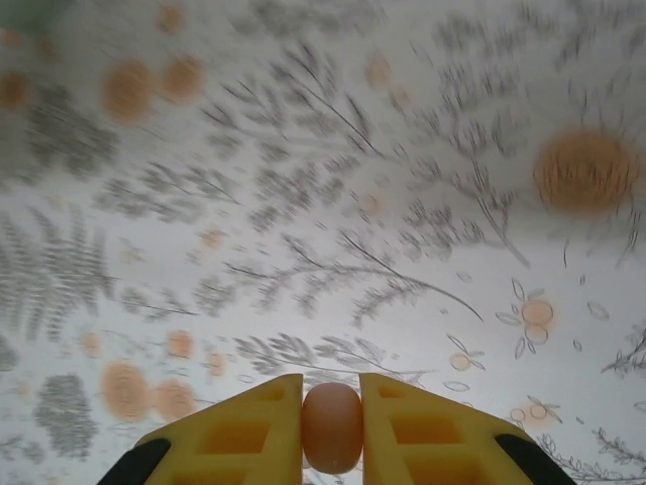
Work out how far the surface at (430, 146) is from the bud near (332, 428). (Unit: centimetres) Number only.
14.9
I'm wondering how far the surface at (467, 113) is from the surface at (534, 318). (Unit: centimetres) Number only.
10.1
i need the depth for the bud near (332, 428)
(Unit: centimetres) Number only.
8.0
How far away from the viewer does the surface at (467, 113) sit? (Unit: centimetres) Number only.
18.7
